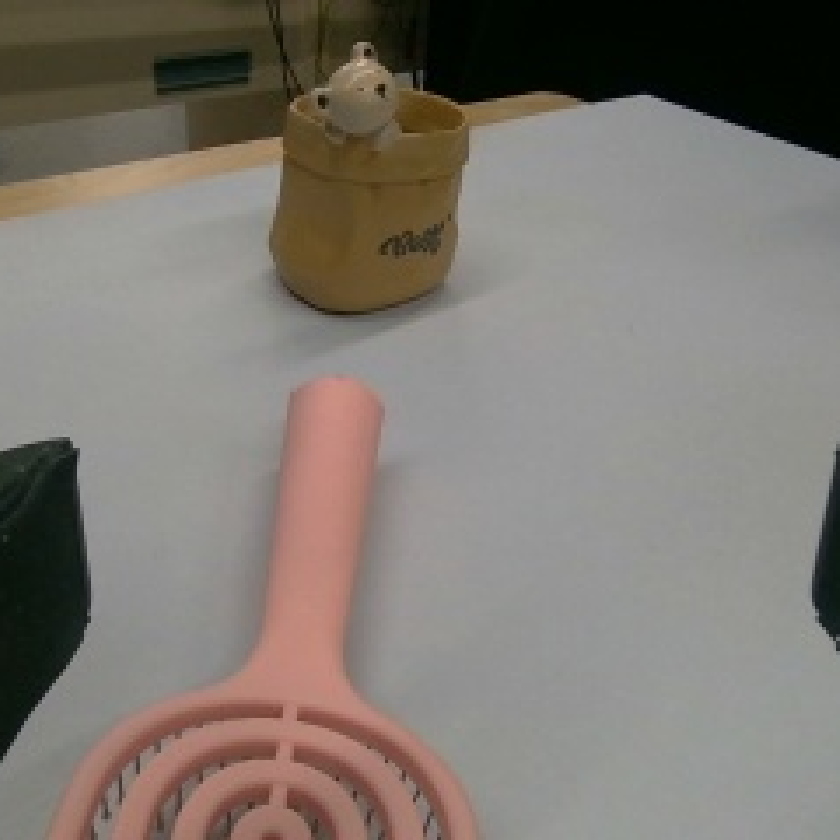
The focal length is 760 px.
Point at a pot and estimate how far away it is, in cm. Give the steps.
Position in the image: (369, 211)
Edges: (353, 312), (386, 69)
Size in pixels = sqrt((386 - 353)^2 + (312 - 69)^2) = 245 px
Physical size ≈ 9.6 cm
Depth = focal length * physical size / size in pixels = 760 * 9.6 / 245 = 29.8 cm
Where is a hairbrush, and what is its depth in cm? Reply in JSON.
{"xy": [302, 698], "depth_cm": 16.1}
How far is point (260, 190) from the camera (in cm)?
43.8
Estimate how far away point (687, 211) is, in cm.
46.3
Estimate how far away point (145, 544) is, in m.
0.22
